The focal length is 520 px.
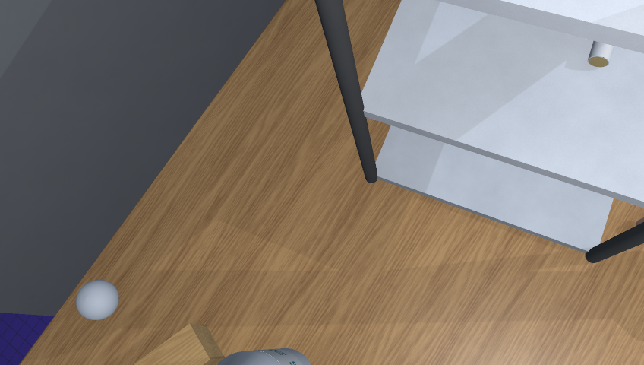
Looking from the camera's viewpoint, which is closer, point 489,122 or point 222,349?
point 489,122

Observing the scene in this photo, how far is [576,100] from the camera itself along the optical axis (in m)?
0.374

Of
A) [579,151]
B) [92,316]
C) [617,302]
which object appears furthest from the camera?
[92,316]

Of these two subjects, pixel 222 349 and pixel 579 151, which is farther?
pixel 222 349

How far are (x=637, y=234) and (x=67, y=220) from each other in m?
0.782

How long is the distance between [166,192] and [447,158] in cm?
32.2

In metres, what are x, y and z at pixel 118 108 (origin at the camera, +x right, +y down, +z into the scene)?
(-0.313, -0.114, 0.798)

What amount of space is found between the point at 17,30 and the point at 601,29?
61.1 cm

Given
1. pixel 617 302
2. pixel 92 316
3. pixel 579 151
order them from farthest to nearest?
pixel 92 316 > pixel 617 302 > pixel 579 151

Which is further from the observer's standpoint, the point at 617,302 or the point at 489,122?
the point at 617,302

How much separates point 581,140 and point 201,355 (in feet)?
1.260

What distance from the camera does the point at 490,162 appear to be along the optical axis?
543 mm

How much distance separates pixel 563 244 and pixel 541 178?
69mm

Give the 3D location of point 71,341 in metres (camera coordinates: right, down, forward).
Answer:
(-0.277, 0.175, 0.574)

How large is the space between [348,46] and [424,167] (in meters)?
0.269

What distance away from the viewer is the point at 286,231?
57.0 cm

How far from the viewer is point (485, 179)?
53.9 cm

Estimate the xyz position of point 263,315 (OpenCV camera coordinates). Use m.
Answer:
(-0.061, 0.140, 0.547)

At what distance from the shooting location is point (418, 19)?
41.4 cm

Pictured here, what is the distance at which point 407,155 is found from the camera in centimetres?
56.0

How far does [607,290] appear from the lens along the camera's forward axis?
0.501m

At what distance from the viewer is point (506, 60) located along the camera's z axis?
1.285 ft

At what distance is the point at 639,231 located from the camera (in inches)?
15.36
